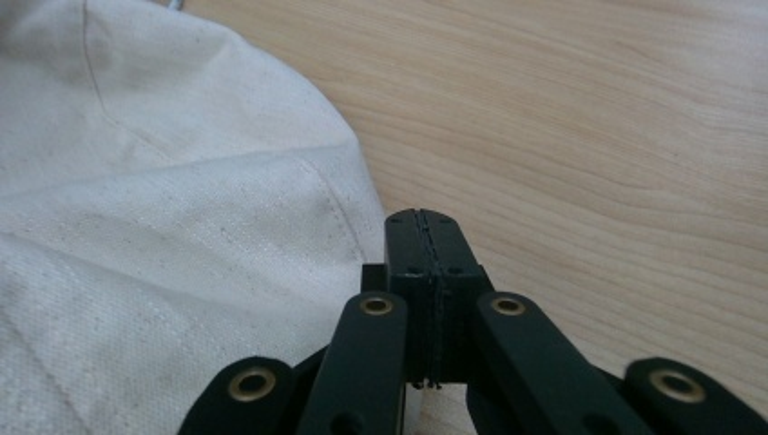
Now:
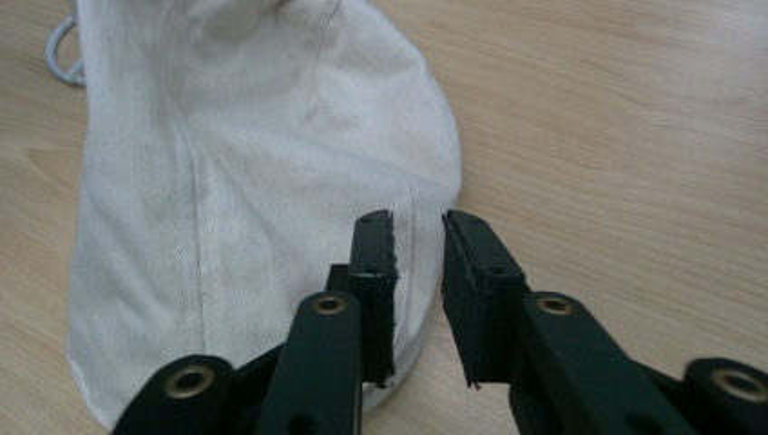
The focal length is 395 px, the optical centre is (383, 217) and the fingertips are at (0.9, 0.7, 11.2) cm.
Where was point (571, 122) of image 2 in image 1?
[600, 123]
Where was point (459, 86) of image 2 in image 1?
[456, 76]
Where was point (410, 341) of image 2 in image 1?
out of view
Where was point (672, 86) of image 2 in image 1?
[734, 75]
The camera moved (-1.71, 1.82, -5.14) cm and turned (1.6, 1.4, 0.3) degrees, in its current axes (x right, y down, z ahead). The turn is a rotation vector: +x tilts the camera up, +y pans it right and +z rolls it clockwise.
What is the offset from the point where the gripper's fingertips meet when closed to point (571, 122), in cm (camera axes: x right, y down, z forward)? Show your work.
In image 1: (600, 123)
Lens distortion: small
Without the rotation = (600, 123) rotated by (-1.6, -1.4, -0.3) degrees = (586, 135)
Parallax in x = 586 - 571 = 15 px
Pixels from centre = 586 - 383 = 203 px
Depth = (focal length * move right - pixels from centre * move ahead) / parallax = (395 * (-1.71) - 203 * (-5.14)) / 15 = (-675.45 - (-1043.42)) / 15 = 367.97 / 15 = 24.5 cm
Right of the camera = (x - centre x) * depth / focal length = (571 - 383) * 24.5 / 395 = 11.7 cm
Down from the camera = (y - centre y) * depth / focal length = (122 - 217) * 24.5 / 395 = -5.9 cm
Offset = (right, down, depth) - fingertips = (11.7, -5.9, 24.5) - (0.9, 0.7, 11.2) = (10.8, -6.6, 13.3) cm
Would the fingertips close on that exact spot? no
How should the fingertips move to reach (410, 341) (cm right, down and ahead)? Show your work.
In image 1: out of view, so can't triangulate
Estimated depth ≈ 15.6 cm
Right of the camera = (x - centre x) * depth / focal length = (410 - 383) * 15.6 / 395 = 1.1 cm
Down from the camera = (y - centre y) * depth / focal length = (341 - 217) * 15.6 / 395 = 4.9 cm
Offset = (right, down, depth) - fingertips = (1.1, 4.9, 15.6) - (0.9, 0.7, 11.2) = (0.2, 4.2, 4.4) cm
Would the fingertips close on that exact spot? no
